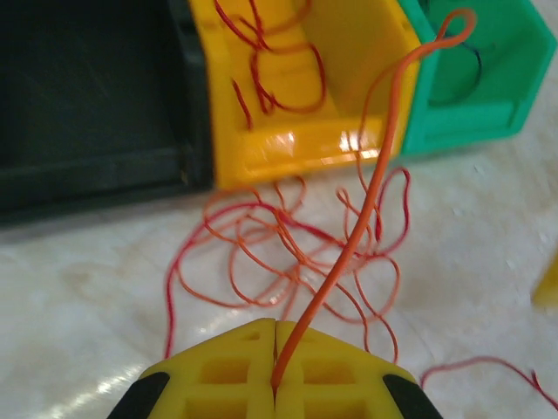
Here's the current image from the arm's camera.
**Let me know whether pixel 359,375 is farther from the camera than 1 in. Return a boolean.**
true

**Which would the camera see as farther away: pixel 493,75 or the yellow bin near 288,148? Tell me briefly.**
pixel 493,75

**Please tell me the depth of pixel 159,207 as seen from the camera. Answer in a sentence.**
It's 7.8 in away.

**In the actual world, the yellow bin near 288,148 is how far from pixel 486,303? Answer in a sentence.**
They're about 7.0 in apart.

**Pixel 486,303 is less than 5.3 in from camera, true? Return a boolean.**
false

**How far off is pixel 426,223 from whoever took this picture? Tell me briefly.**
About 9.7 in.

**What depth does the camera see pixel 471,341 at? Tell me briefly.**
8.7 in or so.

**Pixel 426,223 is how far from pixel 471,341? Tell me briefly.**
3.2 in or so.

